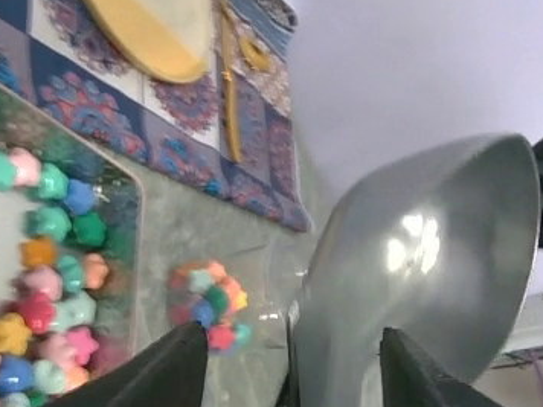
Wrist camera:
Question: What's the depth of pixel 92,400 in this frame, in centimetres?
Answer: Roughly 9.2cm.

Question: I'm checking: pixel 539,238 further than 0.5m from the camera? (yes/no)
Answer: no

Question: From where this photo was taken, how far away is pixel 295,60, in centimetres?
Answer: It's 86.5cm away.

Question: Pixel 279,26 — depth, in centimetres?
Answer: 84.0cm, roughly.

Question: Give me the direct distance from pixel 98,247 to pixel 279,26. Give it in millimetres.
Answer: Estimated: 519mm.

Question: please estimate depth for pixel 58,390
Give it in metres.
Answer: 0.346m from the camera.

